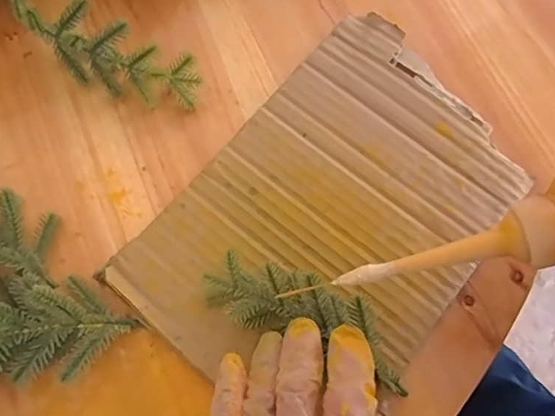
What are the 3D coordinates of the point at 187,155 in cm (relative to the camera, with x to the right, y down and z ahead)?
(-6.0, -3.5, 31.6)

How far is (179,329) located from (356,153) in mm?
155

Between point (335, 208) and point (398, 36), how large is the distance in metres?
0.133

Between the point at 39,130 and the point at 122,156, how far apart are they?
2.39 inches

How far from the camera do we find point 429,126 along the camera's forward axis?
0.319 meters

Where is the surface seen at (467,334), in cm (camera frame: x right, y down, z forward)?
(11.1, 7.4, 28.1)

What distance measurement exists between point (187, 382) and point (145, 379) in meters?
0.023

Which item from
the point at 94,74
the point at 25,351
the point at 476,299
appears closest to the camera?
the point at 25,351

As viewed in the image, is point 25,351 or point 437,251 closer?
point 437,251

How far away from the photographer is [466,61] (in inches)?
13.83

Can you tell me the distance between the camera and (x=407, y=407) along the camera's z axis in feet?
0.869

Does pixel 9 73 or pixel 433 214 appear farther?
pixel 9 73

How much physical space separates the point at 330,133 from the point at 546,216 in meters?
0.152

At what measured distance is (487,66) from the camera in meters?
0.350

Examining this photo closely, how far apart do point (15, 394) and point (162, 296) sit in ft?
0.313

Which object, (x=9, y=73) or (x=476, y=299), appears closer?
(x=476, y=299)

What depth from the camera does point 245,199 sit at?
0.299 metres

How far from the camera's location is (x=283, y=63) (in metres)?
0.345

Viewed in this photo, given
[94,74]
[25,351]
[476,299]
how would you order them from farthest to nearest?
[94,74] → [476,299] → [25,351]

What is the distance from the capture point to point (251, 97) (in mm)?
334

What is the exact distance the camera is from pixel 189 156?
1.035ft

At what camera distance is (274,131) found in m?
0.315

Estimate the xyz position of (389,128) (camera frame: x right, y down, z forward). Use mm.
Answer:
(74, -52, 319)
